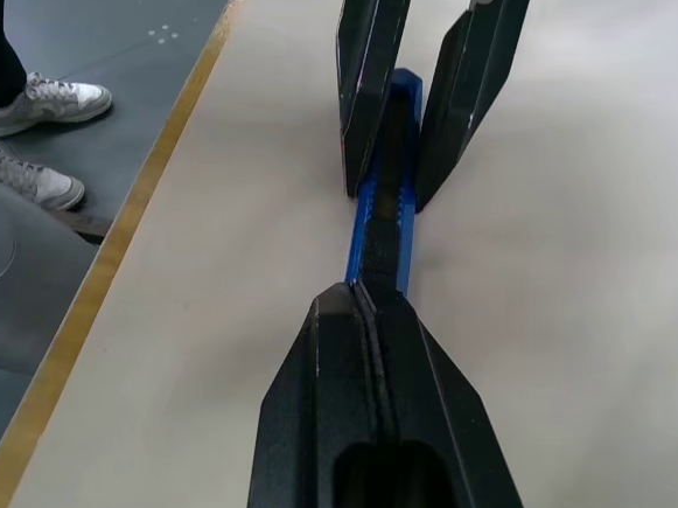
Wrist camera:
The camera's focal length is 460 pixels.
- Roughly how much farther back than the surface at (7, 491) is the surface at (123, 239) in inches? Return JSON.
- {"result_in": 1.1}
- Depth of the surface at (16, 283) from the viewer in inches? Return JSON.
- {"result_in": 10.3}
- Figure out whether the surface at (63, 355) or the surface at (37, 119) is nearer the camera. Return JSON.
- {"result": "surface at (63, 355)"}
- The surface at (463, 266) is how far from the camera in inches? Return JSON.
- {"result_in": 4.7}
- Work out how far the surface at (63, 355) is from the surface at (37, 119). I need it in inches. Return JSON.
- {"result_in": 39.7}
